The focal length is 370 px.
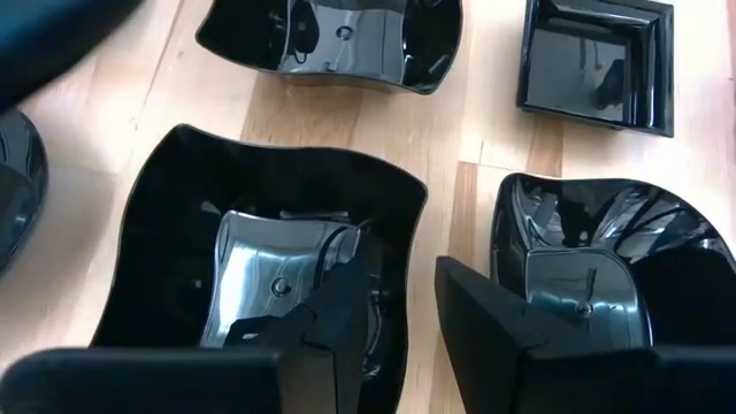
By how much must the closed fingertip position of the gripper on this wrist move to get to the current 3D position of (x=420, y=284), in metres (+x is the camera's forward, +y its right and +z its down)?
(0.032, 0.009, 0.009)

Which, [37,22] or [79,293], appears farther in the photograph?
[37,22]

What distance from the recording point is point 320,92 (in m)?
0.159

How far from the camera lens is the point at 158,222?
0.387 ft

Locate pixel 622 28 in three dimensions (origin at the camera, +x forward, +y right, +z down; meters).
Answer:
(0.163, 0.112, -0.081)

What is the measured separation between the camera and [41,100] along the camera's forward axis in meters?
0.153

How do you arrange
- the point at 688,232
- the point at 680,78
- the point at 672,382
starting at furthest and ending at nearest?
the point at 680,78, the point at 688,232, the point at 672,382

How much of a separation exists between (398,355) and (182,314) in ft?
0.238

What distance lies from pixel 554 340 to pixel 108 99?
0.181 m

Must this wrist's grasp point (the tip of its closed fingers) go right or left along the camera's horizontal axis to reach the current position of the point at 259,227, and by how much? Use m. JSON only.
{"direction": "left", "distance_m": 0.050}

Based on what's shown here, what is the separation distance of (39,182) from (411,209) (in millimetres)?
138

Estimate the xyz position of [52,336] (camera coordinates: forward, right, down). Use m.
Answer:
(0.132, -0.114, 0.045)

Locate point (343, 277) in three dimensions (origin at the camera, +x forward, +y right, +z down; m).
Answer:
(0.089, -0.007, 0.016)

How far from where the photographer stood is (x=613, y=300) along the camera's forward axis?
0.130 m

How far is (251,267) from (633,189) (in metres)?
0.136

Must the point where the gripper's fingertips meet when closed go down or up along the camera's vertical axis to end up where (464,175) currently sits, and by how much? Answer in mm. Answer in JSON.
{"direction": "up", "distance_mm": 34}

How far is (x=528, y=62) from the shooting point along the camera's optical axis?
0.498 ft

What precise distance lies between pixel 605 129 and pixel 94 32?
22.6 cm

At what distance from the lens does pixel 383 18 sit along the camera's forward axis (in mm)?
167

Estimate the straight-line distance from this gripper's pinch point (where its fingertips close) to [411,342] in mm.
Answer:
40

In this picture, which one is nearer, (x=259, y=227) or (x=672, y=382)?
(x=672, y=382)

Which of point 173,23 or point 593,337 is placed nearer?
point 593,337

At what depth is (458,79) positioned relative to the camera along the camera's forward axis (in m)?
0.163

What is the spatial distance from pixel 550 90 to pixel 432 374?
0.407 ft

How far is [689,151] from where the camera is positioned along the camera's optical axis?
15.9cm

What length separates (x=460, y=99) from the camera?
0.161 meters

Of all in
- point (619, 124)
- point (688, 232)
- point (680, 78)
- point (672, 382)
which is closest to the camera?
point (672, 382)
